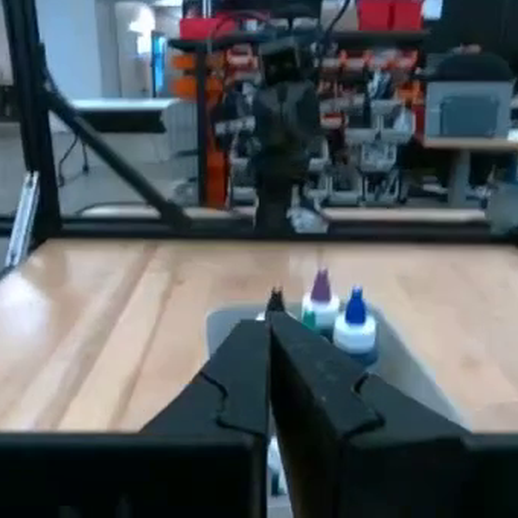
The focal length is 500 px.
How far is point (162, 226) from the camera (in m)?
0.779
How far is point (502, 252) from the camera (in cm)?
70.8
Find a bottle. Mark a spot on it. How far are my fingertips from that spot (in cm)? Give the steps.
Where the fingertips would meet: pixel (266, 330), depth ≈ 10.9 cm
Bottle: pixel (357, 322), depth ≈ 32.8 cm
Ahead = object depth − fingertip depth = 32.8 − 10.9 = 21.9 cm
Right of the fingertips ≈ 8.2 cm
Down from the fingertips ≈ 3.2 cm
Distance = √(ahead² + right² + down²) = √(21.9² + 8.2² + 3.2²) = 23.6 cm
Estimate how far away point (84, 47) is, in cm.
457.1
